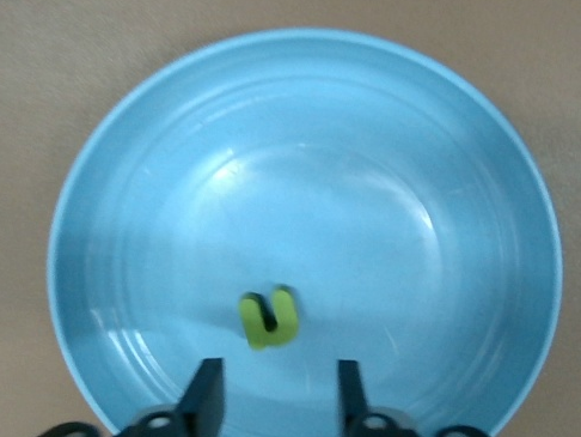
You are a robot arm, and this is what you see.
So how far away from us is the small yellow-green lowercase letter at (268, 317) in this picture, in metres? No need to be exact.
The small yellow-green lowercase letter at (268, 317) has a depth from the camera of 0.20 m.

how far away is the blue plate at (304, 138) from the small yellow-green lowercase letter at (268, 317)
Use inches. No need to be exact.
The blue plate at (304, 138) lies at a distance from the small yellow-green lowercase letter at (268, 317) of about 3 in.

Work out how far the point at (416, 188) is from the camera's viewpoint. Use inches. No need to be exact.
The point at (416, 188) is at a depth of 7 in.

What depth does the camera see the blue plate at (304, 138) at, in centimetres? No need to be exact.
Seen from the camera, the blue plate at (304, 138) lies at a depth of 19 cm.

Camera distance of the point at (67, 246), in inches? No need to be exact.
Looking through the camera, the point at (67, 246) is about 7 in away.

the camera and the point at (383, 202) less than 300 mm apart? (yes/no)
yes

